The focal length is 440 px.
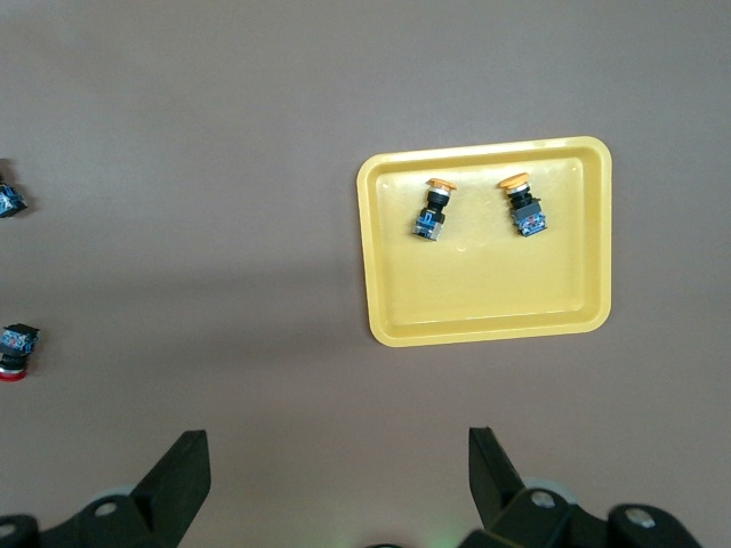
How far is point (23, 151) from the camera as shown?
0.609m

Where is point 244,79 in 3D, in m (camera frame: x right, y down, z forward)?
(-0.164, -0.262, 0.585)

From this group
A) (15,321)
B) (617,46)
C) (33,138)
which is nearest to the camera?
(617,46)

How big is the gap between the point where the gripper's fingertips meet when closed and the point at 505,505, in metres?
0.069

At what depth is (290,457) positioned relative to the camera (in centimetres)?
67.8

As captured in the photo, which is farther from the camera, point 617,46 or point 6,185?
point 6,185

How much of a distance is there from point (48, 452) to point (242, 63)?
0.660 m

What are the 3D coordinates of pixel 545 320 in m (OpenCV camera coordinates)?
(0.250, 0.063, 0.621)

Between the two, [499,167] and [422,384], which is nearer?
[499,167]

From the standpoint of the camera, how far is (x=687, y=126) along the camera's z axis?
1.904 feet

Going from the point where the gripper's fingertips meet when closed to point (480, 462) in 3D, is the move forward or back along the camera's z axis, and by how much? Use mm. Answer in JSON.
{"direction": "back", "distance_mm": 30}

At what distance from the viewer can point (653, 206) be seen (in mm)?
599

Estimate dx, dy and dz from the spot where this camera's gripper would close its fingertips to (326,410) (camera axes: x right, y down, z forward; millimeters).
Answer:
(-52, 142, 499)

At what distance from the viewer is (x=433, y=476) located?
2.221 ft

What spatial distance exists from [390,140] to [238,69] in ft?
0.730

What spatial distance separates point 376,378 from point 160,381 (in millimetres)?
325

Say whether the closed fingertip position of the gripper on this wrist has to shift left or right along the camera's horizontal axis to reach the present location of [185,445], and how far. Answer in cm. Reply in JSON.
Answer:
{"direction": "left", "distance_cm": 4.5}

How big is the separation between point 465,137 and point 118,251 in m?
0.513

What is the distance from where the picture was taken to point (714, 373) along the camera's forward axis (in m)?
0.638

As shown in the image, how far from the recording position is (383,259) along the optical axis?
0.621 meters

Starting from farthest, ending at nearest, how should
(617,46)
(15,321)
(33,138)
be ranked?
(15,321), (33,138), (617,46)

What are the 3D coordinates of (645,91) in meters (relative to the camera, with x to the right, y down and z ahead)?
(0.364, -0.242, 0.574)

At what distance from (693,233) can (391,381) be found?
18.52 inches

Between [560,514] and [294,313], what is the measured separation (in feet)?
1.838

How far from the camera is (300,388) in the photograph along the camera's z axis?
65.8 centimetres

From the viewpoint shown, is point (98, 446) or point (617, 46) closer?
point (617, 46)

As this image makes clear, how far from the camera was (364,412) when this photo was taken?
2.171 ft
